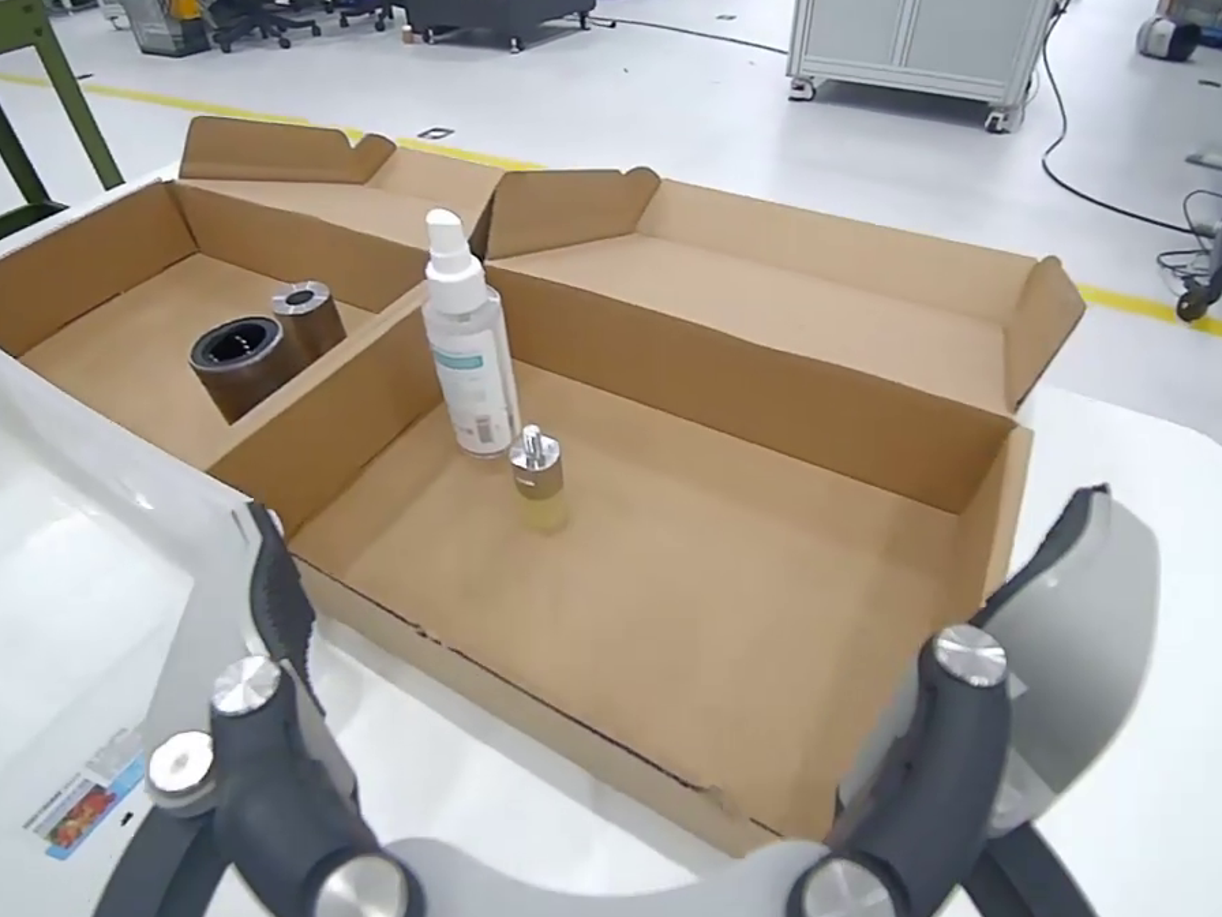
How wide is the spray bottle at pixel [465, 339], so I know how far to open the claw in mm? 39 millimeters
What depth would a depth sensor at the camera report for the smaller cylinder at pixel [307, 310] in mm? 369 millimeters
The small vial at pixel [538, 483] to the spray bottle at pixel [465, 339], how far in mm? 80 millimeters
